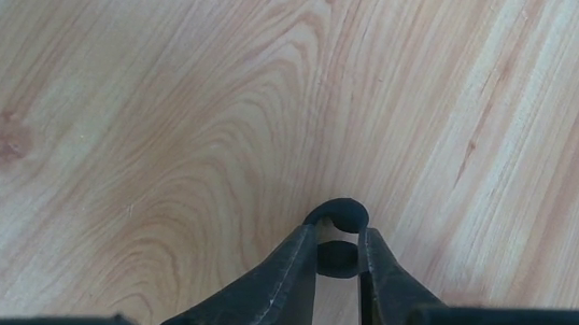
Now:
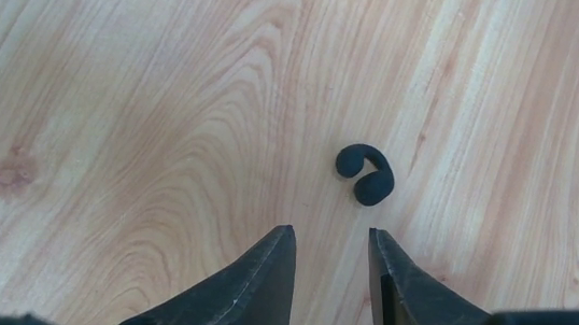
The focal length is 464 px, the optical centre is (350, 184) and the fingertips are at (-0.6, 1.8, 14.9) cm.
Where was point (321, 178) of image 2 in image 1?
[360, 182]
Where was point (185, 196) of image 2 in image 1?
[206, 189]
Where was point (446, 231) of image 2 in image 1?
[487, 253]
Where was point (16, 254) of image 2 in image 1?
out of view
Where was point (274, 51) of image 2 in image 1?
[322, 29]
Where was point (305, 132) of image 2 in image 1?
[347, 128]
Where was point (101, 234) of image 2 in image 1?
[102, 227]
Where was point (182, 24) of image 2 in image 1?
out of view
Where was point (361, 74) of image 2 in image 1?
[414, 67]
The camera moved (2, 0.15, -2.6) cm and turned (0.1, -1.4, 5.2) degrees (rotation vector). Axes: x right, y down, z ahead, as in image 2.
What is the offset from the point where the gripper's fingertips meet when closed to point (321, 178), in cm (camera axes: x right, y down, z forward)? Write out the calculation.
Same point in image 1: (360, 182)
Lens distortion: small
Without the rotation = (360, 182) rotated by (-0.1, 1.4, -5.2) degrees = (371, 181)
Disparity in x = 371 - 321 = 50 px
Pixels from centre = 371 - 350 = 21 px
Depth = (focal length * move right - pixels from centre * move ahead) / disparity = (464 * 2 - 21 * (-2.6)) / 50 = (928 - (-54.6)) / 50 = 982.6 / 50 = 19.7 cm
Right of the camera = (x - centre x) * depth / focal length = (321 - 350) * 19.7 / 464 = -1.2 cm
Down from the camera = (y - centre y) * depth / focal length = (178 - 184) * 19.7 / 464 = -0.3 cm
From the fingertips = (right, down, depth) - fingertips = (-1.2, -0.3, 19.7) - (-0.6, 1.8, 14.9) = (-0.6, -2.1, 4.8) cm
Would closing now pinch that exact spot? no
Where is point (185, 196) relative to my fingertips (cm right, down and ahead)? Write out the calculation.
Same point in image 1: (206, 189)
Lens distortion: small
Without the rotation = (206, 189) rotated by (-0.1, 1.4, -5.2) degrees = (219, 202)
Disparity in x = 219 - 185 = 34 px
Pixels from centre = 219 - 350 = -131 px
Depth = (focal length * move right - pixels from centre * move ahead) / disparity = (464 * 2 - (-131) * (-2.6)) / 34 = (928 - 340.6) / 34 = 587.4 / 34 = 17.3 cm
Right of the camera = (x - centre x) * depth / focal length = (185 - 350) * 17.3 / 464 = -6.2 cm
Down from the camera = (y - centre y) * depth / focal length = (196 - 184) * 17.3 / 464 = 0.4 cm
From the fingertips = (right, down, depth) - fingertips = (-6.2, 0.4, 17.3) - (-0.6, 1.8, 14.9) = (-5.6, -1.4, 2.4) cm
Would closing now pinch that exact spot? no
